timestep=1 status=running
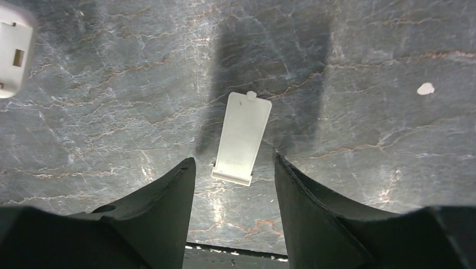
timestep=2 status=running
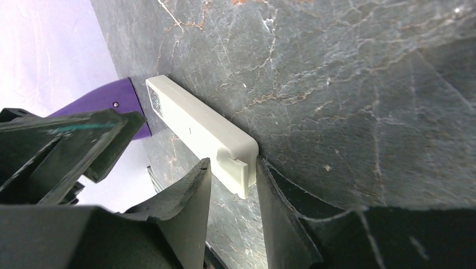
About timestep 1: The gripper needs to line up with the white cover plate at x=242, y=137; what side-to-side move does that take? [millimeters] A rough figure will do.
5 to the right

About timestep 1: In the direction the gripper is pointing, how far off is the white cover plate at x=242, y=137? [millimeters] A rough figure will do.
10

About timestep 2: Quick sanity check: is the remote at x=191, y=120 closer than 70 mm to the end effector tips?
yes

